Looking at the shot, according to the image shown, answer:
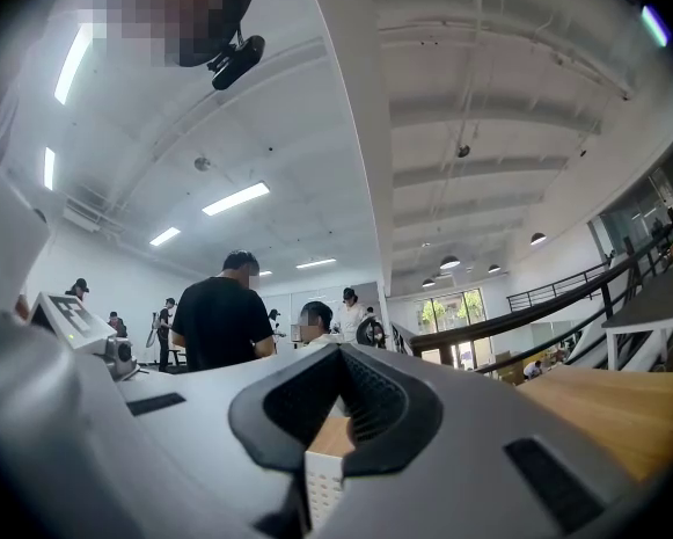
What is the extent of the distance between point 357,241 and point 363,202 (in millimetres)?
1951

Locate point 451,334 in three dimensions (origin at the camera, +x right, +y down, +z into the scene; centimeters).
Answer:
(58.3, 34.1, 77.7)

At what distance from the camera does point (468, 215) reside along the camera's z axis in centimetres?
426.8

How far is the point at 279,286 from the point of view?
21.086ft

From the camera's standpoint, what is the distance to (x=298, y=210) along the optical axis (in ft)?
12.68

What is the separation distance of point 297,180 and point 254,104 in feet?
5.01

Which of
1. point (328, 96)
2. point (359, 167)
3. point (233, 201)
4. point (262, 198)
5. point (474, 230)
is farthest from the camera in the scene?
point (474, 230)

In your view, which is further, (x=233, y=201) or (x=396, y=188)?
(x=396, y=188)

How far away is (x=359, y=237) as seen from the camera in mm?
5362

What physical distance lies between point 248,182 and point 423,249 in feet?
20.19

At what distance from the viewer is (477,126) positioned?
1.72 meters

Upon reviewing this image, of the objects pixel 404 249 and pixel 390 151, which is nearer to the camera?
pixel 390 151

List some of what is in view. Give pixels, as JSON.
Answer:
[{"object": "basket wall", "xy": [324, 486]}]

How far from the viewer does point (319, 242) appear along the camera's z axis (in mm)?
5515

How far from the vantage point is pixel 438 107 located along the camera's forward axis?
1.70 m

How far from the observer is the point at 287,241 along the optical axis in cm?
523.2

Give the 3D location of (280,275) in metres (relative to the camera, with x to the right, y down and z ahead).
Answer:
(-2.126, 0.236, 6.527)

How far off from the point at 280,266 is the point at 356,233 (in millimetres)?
3272
